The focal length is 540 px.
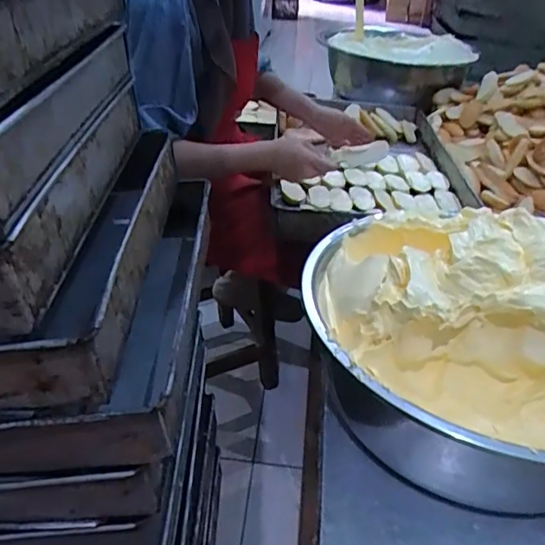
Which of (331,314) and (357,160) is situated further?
(357,160)

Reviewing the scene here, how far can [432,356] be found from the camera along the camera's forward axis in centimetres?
49.8

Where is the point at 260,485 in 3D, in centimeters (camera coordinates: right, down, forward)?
(-2.6, 48.0, 122.3)

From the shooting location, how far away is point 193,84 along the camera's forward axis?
0.866 metres

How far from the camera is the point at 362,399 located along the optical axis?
564 mm

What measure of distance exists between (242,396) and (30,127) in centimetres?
118.3

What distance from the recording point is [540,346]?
468 mm

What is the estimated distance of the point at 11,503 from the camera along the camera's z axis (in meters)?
0.409

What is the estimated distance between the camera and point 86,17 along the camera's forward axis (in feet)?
1.387

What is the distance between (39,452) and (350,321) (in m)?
0.279

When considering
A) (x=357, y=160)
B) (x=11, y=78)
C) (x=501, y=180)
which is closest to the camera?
(x=11, y=78)

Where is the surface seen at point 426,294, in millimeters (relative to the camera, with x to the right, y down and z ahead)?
(133, 19, 466)

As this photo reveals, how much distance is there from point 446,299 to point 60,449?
0.324 metres

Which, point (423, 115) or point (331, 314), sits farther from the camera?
point (423, 115)

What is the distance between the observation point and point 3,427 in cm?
34.9

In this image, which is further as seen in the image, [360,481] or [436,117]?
[436,117]

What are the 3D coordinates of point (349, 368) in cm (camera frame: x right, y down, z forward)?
(6.5, 8.0, 45.5)

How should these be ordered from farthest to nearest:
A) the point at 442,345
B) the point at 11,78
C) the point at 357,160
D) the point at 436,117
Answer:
1. the point at 436,117
2. the point at 357,160
3. the point at 442,345
4. the point at 11,78

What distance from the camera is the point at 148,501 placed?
416 millimetres

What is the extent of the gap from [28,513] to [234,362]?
954 mm

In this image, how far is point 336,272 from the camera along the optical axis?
59.3 centimetres

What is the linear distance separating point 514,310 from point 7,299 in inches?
15.10

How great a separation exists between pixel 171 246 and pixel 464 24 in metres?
1.581
